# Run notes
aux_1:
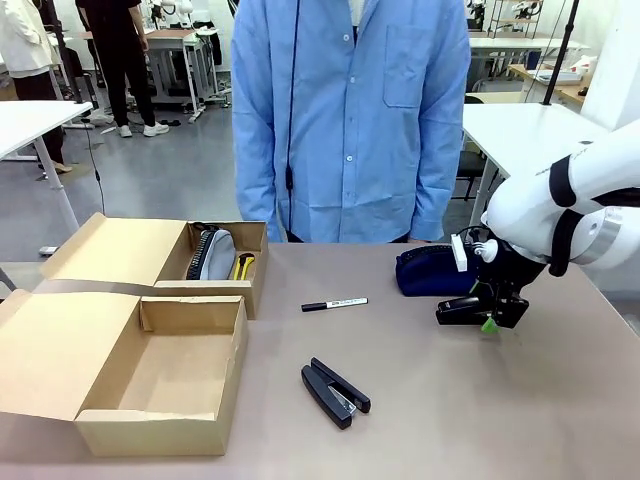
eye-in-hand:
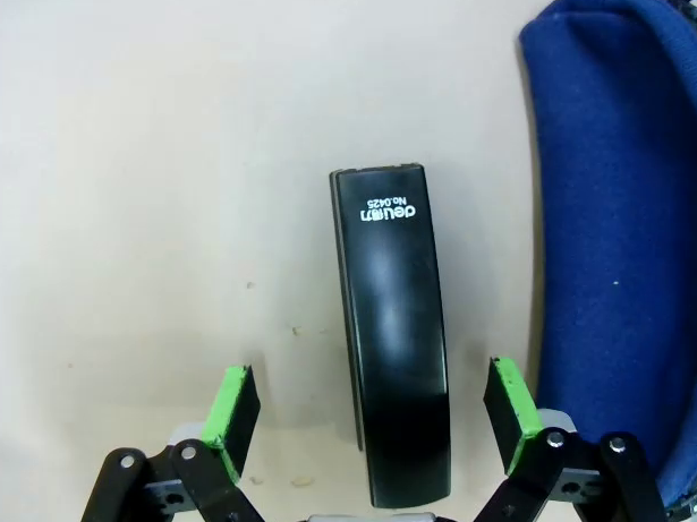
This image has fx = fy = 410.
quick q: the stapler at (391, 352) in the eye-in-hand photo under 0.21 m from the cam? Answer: Yes.
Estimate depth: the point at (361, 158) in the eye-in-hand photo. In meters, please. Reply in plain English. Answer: Close to 0.152 m.
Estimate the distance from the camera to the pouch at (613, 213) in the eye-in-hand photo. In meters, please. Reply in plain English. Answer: Around 0.125 m.
